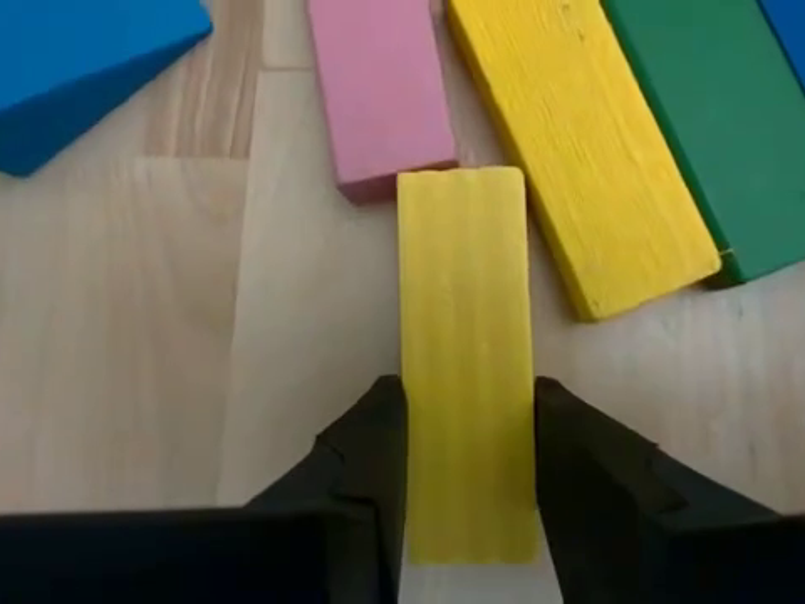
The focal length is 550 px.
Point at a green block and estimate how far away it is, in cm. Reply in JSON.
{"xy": [727, 124], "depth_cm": 9.7}
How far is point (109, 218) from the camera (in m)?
0.13
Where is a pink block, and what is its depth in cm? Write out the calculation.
Location: (376, 84)
Edge pixels: (324, 104), (443, 84)
Apparent size = sqrt((443 - 324)^2 + (104 - 84)^2) = 121 px
Actual size ≈ 2.4 cm
Depth = focal length * actual size / apparent size = 550 * 2.4 / 121 = 10.9 cm
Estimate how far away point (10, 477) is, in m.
0.13
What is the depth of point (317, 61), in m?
0.11
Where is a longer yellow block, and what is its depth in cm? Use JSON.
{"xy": [579, 143], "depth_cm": 10.0}
